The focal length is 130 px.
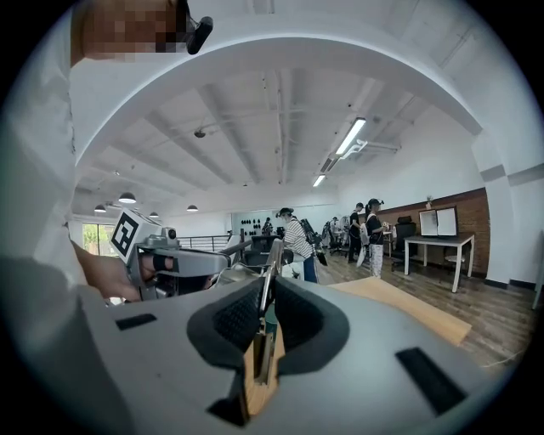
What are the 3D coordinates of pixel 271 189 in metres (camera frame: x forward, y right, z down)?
(5.679, -0.023, -1.126)

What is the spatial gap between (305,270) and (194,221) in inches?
212.42

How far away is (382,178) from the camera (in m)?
2.918

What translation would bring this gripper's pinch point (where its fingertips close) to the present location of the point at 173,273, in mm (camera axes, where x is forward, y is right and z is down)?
(34, -127, 27)

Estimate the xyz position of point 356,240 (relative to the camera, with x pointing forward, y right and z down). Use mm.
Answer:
(3264, 2437, 751)

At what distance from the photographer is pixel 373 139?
2.497 meters

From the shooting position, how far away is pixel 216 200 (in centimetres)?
552.5

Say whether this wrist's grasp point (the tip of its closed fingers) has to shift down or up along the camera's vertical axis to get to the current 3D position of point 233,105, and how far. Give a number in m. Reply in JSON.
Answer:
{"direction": "up", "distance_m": 2.204}

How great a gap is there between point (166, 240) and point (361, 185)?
5.171 metres

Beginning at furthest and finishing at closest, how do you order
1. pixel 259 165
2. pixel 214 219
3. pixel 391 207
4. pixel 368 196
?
pixel 214 219 → pixel 259 165 → pixel 368 196 → pixel 391 207

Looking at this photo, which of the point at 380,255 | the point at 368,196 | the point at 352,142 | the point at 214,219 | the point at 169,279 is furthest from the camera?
the point at 214,219

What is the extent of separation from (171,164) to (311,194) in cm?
576.0

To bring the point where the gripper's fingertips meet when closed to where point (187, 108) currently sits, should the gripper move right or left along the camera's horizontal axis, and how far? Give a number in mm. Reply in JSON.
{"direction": "left", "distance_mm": 1687}

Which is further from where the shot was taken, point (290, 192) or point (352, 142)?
point (290, 192)

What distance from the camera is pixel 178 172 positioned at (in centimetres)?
421.5

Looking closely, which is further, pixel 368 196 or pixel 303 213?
pixel 303 213

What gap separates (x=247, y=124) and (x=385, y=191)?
13.323 ft

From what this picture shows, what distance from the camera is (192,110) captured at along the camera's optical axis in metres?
1.925

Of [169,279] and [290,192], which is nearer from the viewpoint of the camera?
[169,279]

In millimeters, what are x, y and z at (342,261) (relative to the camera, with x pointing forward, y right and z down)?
(3399, 2107, 1381)

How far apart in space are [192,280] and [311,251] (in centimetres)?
185.5

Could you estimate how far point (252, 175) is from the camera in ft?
17.076

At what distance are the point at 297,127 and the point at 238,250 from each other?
294.9 centimetres

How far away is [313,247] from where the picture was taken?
1.851 meters

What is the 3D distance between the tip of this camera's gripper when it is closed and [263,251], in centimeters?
111.9

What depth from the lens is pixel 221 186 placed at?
5668 millimetres

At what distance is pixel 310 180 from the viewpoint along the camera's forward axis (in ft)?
18.763
